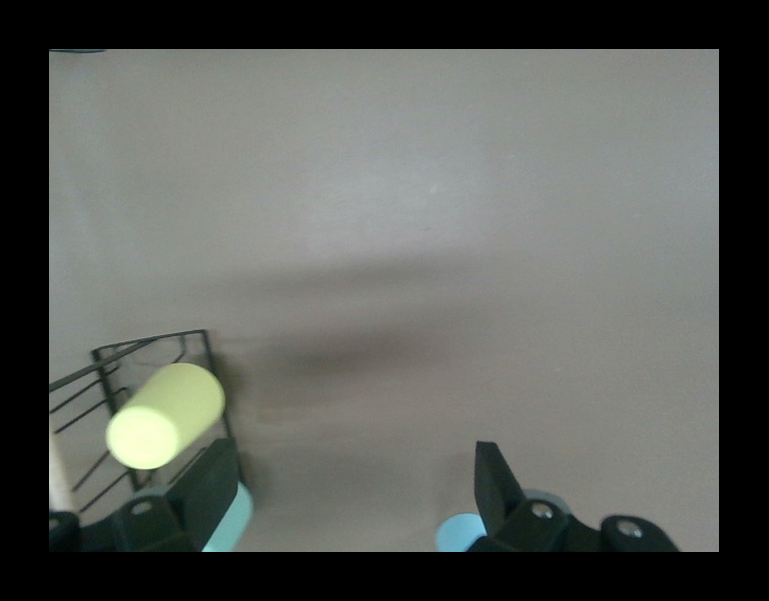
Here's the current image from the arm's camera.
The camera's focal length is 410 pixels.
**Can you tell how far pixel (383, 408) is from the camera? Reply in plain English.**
Roughly 496 mm from the viewpoint.

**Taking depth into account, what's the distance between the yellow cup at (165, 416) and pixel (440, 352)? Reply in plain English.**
Just about 292 mm.

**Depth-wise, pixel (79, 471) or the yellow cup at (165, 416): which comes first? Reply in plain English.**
That would be the yellow cup at (165, 416).

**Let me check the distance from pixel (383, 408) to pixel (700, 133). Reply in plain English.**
~481 mm

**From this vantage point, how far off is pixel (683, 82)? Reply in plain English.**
It's about 442 mm away.

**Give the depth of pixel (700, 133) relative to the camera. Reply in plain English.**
It's roughly 451 mm from the lens.

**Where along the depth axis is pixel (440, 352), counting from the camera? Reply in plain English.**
Maybe 486 mm.

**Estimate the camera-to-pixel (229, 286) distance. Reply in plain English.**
Roughly 466 mm.

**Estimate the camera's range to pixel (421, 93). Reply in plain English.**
About 436 mm.

